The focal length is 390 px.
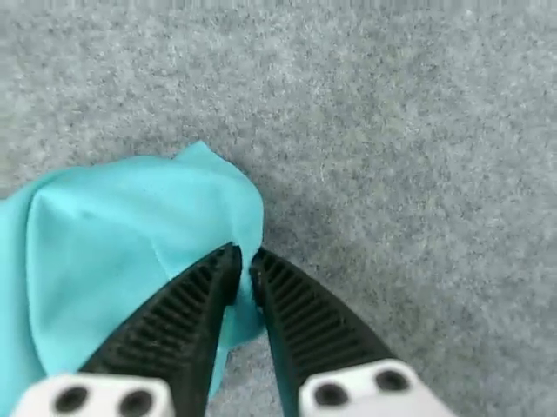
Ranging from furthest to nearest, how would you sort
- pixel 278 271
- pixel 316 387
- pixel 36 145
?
pixel 36 145 → pixel 278 271 → pixel 316 387

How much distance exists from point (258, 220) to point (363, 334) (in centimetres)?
5.7

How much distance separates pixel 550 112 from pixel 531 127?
0.012 meters

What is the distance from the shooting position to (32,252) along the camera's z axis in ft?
0.405

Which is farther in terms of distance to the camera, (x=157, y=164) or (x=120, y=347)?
(x=157, y=164)

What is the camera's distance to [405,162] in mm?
167

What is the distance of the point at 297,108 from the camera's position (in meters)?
0.166

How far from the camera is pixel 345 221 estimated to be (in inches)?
6.42

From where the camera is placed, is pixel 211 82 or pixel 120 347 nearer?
pixel 120 347

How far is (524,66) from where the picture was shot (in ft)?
0.571

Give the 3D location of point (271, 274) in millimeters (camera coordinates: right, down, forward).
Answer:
(-1, 22, 120)

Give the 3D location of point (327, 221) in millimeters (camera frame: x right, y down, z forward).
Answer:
(22, 7, 162)

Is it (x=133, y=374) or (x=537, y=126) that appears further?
(x=537, y=126)

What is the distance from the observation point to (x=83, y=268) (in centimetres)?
12.8

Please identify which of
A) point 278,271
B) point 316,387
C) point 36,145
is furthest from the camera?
point 36,145

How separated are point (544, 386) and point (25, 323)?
19.9cm

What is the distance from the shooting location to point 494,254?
0.547ft

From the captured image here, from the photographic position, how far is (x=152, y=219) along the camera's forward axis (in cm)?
13.2

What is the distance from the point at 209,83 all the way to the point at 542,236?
0.155 metres

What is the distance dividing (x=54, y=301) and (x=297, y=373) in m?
0.085

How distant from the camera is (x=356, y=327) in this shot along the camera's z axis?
0.094 meters

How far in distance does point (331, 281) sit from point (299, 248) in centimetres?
1.8

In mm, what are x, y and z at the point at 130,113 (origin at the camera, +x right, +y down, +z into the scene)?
(-58, -36, 160)
